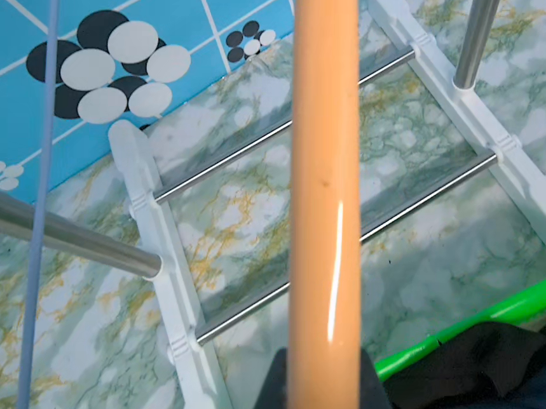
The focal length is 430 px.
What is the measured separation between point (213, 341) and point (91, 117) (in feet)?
0.971

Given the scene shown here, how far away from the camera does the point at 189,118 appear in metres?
0.591

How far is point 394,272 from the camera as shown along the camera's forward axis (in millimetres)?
471

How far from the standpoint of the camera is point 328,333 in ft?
0.233

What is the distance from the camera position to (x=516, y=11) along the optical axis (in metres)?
0.516

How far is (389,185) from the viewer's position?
1.631ft

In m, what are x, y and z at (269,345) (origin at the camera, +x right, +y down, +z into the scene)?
(0.000, 0.135, 0.484)

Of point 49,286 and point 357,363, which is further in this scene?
point 49,286

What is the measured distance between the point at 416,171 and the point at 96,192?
0.411 meters

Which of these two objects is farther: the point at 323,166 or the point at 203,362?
the point at 203,362

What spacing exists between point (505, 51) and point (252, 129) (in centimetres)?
34.3

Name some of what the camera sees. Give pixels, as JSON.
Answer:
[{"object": "pale blue wire hanger", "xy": [53, 37]}, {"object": "orange hanger", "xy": [323, 103]}]

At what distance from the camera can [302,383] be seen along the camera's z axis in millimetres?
73

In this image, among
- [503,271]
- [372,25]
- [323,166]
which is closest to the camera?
[323,166]

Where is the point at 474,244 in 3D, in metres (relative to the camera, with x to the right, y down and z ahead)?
(0.221, 0.038, 0.457)

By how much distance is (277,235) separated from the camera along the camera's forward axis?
516 mm

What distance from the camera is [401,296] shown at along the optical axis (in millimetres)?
463

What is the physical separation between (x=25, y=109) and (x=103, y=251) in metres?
0.219
